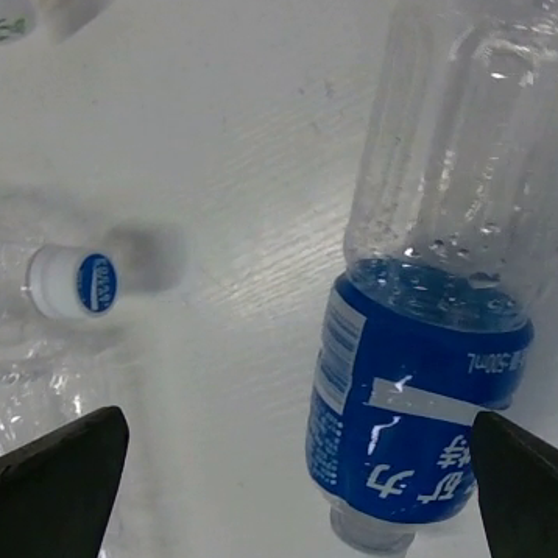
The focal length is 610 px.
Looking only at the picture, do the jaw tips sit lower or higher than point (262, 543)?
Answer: higher
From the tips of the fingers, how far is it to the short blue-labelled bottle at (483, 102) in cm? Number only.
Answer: 12.6
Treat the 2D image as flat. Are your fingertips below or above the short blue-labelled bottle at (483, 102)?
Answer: below
